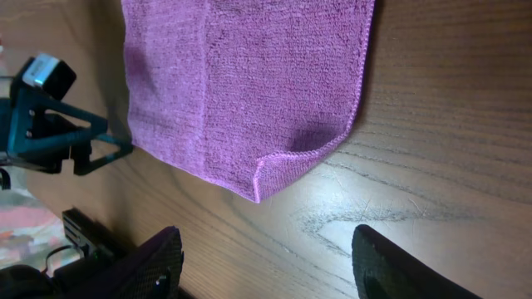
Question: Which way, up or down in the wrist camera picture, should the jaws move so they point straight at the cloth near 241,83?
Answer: Up

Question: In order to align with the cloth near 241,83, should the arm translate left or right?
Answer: Left

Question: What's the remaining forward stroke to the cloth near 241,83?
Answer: Approx. 16.5 cm

